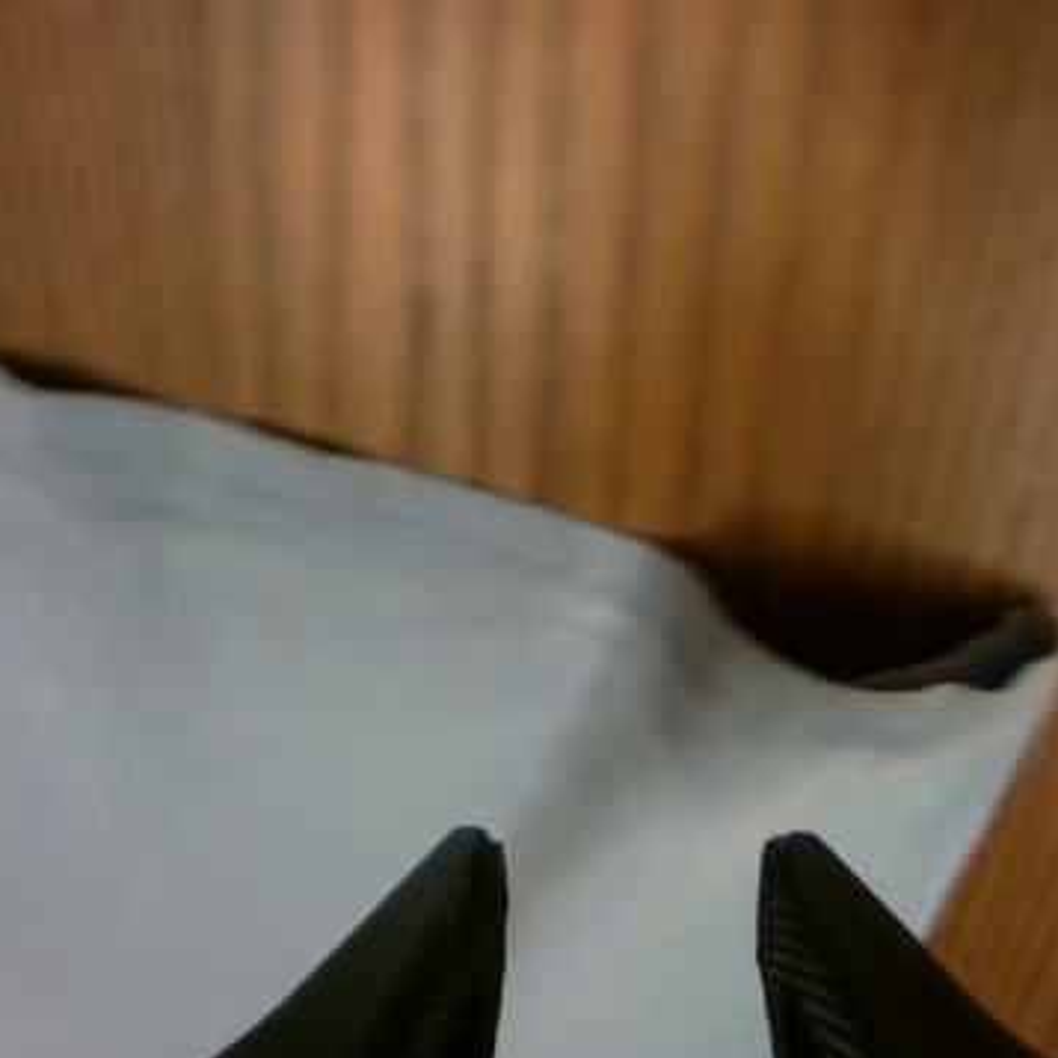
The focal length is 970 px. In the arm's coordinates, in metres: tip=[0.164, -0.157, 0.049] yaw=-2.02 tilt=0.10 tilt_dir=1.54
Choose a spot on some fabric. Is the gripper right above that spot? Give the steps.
Fabric: pixel (134, 662)
Spot straight below the gripper: (664, 586)
Gap right in the image ~ -0.091 m
Gap up in the image ~ -0.021 m
Image right, in the arm's axes = (cos(yaw), sin(yaw)) = (cos(-2.02), sin(-2.02)) = (-0.434, -0.901)
Image up, in the arm's axes = (-sin(yaw), cos(yaw)) = (0.901, -0.434)
Move = gap right * image right + gap up * image up = -0.091 * (-0.434, -0.901) + (-0.021) * (0.901, -0.434) = (0.021, 0.091) m
Goal = tip + move = (0.164, -0.157) + (0.021, 0.091) = (0.185, -0.066) m
Distance to move = sqrt(0.021**2 + 0.091**2) = 0.093 m
Lined up (within 0.02 m)? 0.093 >= 0.02, so no
